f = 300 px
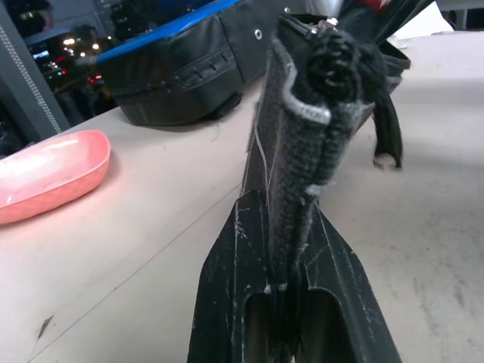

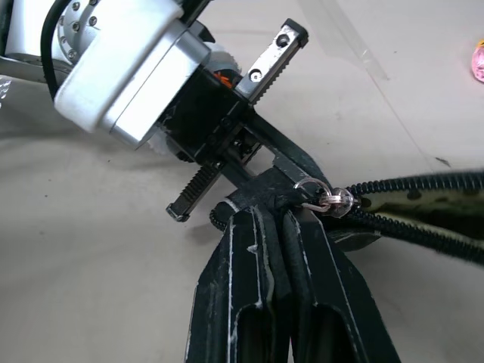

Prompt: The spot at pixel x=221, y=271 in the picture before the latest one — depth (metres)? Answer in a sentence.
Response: I'd estimate 0.062m.

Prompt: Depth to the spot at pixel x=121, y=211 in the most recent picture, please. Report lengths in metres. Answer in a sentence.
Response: I'd estimate 0.202m.

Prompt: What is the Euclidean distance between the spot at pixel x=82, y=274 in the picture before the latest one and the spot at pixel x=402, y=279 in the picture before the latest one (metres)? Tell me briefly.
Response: About 0.212m.

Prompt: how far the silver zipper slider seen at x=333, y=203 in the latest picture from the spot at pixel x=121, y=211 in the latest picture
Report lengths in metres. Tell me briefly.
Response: About 0.152m, straight-line.

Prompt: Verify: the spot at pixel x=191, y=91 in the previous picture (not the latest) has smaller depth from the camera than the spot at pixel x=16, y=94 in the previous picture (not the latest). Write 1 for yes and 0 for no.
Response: 1

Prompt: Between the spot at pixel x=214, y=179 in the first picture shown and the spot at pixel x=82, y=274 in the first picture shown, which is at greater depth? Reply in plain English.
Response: The spot at pixel x=214, y=179 in the first picture shown, I'd say.

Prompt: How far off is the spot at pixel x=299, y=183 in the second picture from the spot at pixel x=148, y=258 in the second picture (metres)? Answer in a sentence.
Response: The distance is about 0.119m.

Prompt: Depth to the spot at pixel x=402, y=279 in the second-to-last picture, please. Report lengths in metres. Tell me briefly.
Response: Estimated at 0.156m.

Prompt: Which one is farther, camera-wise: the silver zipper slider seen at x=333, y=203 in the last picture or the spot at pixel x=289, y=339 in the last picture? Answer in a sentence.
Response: The silver zipper slider seen at x=333, y=203 in the last picture lies farther out.

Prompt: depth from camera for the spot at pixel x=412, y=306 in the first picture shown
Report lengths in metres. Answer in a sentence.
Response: Its depth is about 0.143m.

